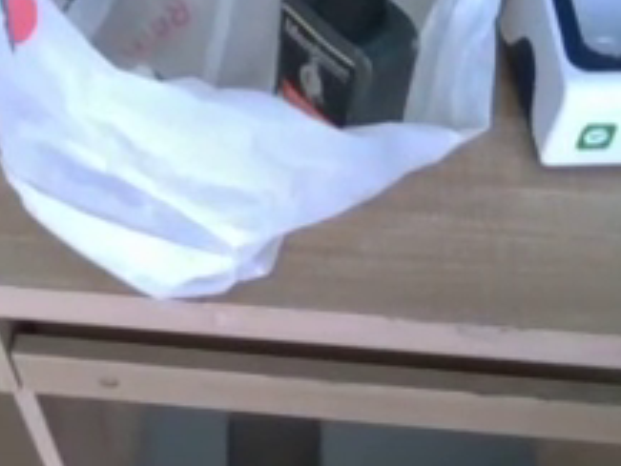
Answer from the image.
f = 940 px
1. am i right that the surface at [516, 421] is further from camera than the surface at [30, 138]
yep
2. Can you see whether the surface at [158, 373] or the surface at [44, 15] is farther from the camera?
surface at [158, 373]
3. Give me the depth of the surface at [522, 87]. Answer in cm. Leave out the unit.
52.7
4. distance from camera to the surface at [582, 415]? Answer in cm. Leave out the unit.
56.5
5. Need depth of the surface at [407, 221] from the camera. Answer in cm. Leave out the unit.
48.5
